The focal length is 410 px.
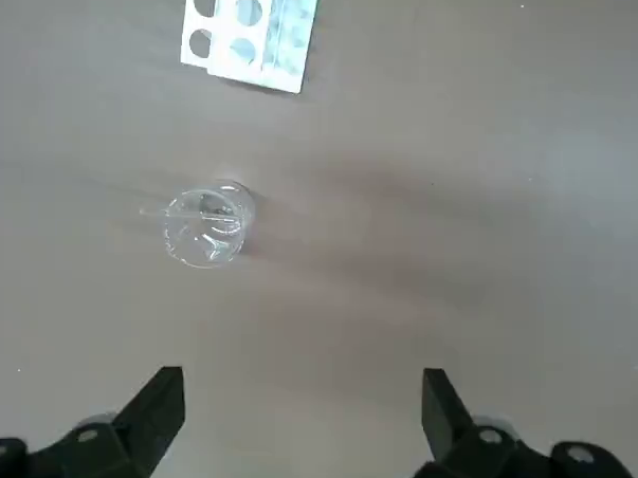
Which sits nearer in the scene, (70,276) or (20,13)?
(20,13)

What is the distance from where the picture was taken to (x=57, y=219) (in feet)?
1.644

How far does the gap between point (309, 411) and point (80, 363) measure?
31.1cm

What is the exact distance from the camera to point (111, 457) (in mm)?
87

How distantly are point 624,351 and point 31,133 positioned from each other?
78.1cm

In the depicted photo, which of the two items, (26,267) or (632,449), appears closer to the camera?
(26,267)

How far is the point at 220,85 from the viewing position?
0.459 meters

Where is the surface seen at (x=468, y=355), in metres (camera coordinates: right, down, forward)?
(0.195, 0.153, 0.529)

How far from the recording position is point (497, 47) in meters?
0.442

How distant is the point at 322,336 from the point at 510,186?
0.295 m

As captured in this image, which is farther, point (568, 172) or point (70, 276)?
point (70, 276)

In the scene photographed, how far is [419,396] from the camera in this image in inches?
21.41

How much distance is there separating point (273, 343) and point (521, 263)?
0.327 m

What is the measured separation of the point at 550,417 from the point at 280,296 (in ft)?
1.318

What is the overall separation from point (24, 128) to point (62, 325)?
246mm

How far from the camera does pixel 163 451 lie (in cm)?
12.2

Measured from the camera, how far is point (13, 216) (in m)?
0.502

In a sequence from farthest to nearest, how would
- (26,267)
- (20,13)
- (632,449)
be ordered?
1. (632,449)
2. (26,267)
3. (20,13)

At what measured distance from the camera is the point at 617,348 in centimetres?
52.1

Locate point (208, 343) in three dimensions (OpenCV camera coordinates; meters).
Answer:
(-0.143, 0.135, 0.534)

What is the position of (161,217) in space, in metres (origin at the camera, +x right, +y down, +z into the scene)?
(-0.190, -0.026, 0.497)

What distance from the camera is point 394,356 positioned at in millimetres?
533

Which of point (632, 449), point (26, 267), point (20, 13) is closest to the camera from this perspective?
point (20, 13)
